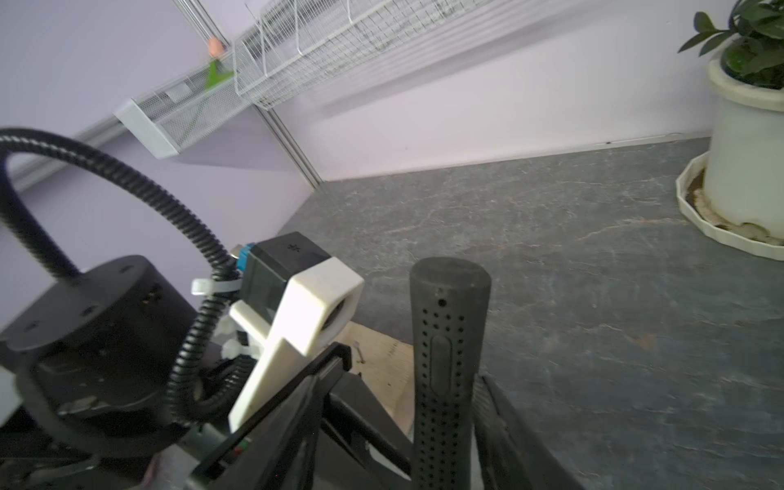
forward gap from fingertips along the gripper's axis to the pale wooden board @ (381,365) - 0.16 meters
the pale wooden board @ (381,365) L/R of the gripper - left
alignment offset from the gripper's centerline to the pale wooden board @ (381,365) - left: 0.02 meters, down: 0.17 meters
